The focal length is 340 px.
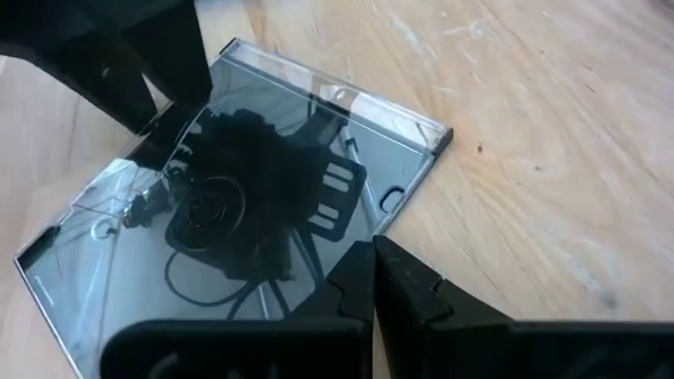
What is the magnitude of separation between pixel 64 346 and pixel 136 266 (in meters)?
0.042

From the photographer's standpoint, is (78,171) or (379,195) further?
(78,171)

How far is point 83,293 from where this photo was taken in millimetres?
154

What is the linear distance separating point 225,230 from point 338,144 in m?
0.062

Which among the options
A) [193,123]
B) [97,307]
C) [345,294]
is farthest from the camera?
[193,123]

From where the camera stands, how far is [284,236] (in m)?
0.141

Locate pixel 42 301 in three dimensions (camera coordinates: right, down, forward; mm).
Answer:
(-138, 52, 158)

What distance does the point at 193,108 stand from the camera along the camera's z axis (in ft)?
0.600

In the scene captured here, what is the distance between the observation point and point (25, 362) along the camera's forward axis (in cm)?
14.8

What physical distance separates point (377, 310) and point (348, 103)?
0.330 ft

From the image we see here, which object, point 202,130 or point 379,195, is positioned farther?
point 202,130

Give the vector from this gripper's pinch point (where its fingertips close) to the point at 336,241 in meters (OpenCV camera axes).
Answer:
(-0.011, 0.001, 0.024)

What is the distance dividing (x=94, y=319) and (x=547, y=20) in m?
0.230

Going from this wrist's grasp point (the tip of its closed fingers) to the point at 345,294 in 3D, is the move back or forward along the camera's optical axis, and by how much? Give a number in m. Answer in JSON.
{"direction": "back", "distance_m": 0.042}

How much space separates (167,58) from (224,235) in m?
0.092

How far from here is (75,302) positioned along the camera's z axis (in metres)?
0.153

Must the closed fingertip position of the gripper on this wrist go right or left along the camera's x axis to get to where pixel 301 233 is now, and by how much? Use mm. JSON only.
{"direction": "left", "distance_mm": 25}

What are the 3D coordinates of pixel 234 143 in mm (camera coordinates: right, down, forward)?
(-51, -24, 169)

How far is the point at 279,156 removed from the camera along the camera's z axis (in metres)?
0.159

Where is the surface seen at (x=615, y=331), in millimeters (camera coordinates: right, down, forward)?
(29, 14, 35)

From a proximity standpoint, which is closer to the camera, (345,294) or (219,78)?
(345,294)

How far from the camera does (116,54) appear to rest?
159 mm

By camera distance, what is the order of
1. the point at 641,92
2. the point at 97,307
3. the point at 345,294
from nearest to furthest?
the point at 345,294 → the point at 641,92 → the point at 97,307

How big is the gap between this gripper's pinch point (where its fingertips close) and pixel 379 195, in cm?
3.3

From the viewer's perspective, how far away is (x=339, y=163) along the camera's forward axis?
0.486ft

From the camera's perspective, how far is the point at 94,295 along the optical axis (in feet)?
0.501
